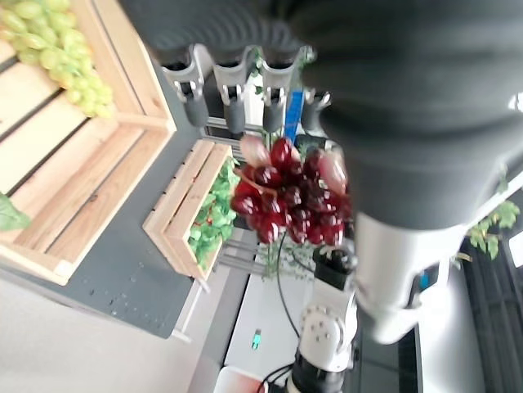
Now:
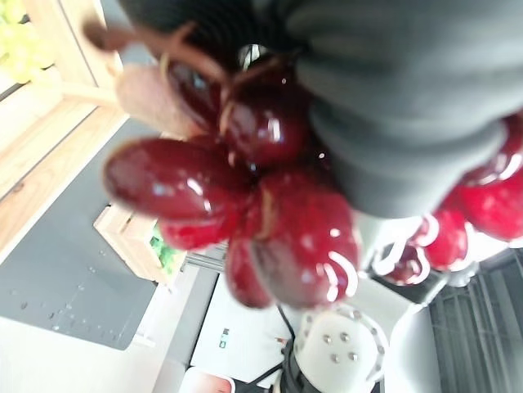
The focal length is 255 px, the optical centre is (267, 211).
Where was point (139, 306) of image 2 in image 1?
[178, 299]
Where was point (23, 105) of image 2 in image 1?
[91, 133]
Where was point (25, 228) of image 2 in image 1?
[100, 228]
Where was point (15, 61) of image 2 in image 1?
[86, 101]
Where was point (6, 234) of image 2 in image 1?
[87, 232]
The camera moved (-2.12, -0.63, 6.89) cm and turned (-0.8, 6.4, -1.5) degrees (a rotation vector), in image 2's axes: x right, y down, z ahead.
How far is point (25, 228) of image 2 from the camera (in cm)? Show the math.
Same point in image 1: (100, 228)
Lens distortion: small
Without the rotation = (100, 228) rotated by (0.8, -6.4, 1.5) degrees = (56, 221)
Disparity in x = 56 - 25 = 31 px
Pixels from centre = 56 - 267 = -211 px
Depth = (focal length × move right - pixels from centre × move ahead) / disparity = (255 × (-2.12) - (-211) × 6.89) / 31 = (-540.6 - (-1453.79)) / 31 = 913.19 / 31 = 29.5 cm
